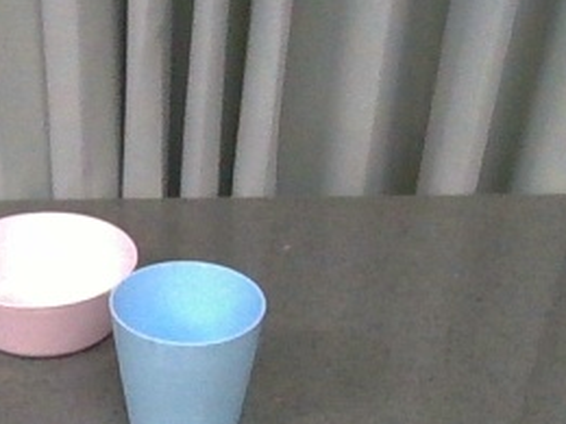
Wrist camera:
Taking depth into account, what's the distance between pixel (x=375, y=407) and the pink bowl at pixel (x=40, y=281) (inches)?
9 inches
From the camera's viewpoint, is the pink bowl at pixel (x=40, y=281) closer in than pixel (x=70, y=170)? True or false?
true
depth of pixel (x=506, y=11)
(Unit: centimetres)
69 centimetres
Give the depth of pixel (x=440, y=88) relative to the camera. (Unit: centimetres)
74 centimetres
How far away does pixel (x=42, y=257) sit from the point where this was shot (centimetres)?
58 centimetres
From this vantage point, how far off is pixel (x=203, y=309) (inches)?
18 inches
